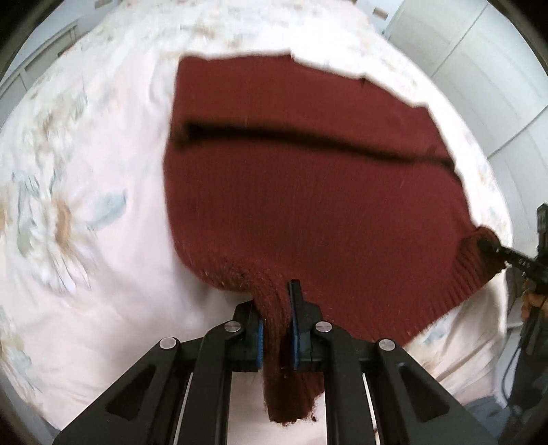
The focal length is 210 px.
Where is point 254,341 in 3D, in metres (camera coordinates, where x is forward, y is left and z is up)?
(0.075, 0.008, -0.045)

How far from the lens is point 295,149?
238 millimetres

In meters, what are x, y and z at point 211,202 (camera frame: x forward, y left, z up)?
(0.197, 0.063, 0.026)

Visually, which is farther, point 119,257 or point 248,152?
point 248,152

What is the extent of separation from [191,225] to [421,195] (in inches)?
12.94

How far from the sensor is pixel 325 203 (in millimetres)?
224

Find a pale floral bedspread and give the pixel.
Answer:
(85, 171)

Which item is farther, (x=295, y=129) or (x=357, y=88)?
(x=357, y=88)

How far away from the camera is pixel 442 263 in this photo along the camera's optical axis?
238 mm

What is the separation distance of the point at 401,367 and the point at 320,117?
0.977 ft

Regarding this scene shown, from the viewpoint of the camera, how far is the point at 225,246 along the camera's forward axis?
0.180m

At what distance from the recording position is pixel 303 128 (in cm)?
24.7

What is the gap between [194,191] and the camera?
198 mm

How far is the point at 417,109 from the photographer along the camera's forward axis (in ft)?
1.237

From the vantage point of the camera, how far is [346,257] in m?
0.210

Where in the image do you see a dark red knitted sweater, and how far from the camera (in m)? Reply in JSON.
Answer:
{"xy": [308, 177], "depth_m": 0.229}

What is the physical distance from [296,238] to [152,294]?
14.9 cm

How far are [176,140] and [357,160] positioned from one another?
0.234 m

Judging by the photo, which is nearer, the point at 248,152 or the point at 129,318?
the point at 129,318
